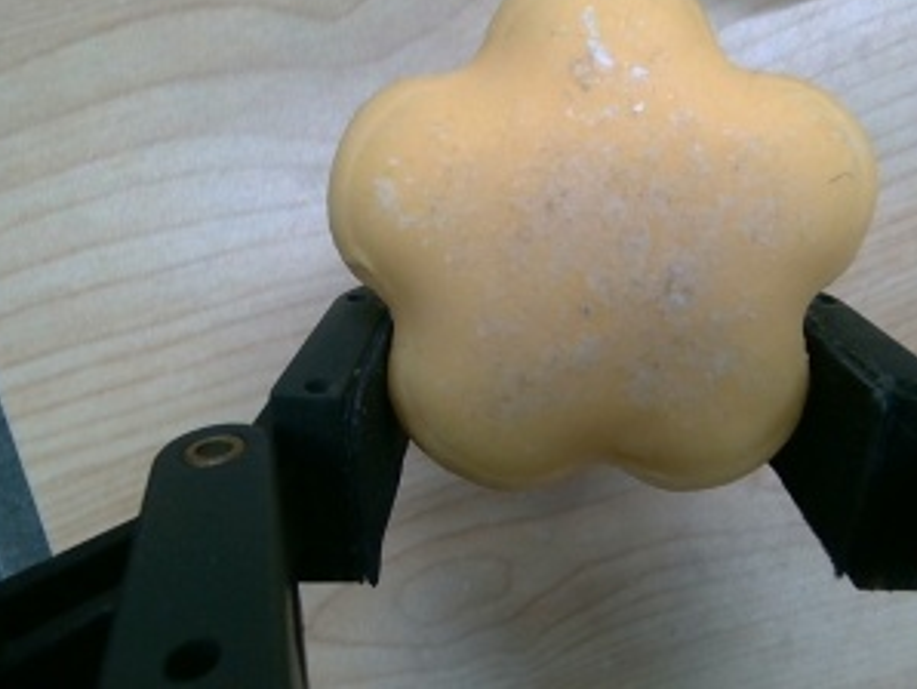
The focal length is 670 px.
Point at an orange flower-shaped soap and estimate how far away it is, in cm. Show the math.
Position in the image: (601, 192)
Edges: (388, 90), (797, 406)
Size in the image = √((797 − 388)² + (406 − 90)²) = 517 px
Physical size ≈ 6.1 cm
Depth = focal length × physical size ÷ size in the image = 670 × 6.1 ÷ 517 = 7.9 cm
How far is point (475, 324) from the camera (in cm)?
7.6
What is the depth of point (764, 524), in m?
0.138
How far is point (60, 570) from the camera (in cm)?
6.6
